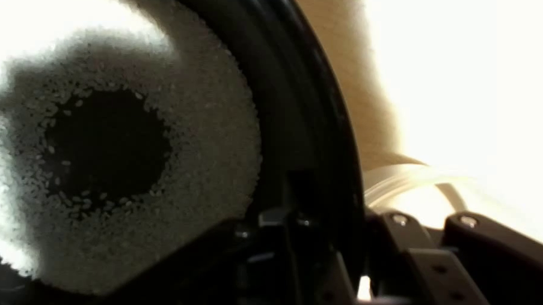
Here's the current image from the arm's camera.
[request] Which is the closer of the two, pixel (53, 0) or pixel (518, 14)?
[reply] Pixel (53, 0).
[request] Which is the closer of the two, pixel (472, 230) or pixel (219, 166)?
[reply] Pixel (472, 230).
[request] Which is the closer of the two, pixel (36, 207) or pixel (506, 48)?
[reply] Pixel (36, 207).
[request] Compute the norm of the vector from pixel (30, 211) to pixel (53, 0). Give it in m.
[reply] 0.108 metres.
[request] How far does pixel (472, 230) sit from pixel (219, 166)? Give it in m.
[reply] 0.132 metres.
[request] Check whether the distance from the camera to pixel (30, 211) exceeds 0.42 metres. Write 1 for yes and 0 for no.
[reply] 0
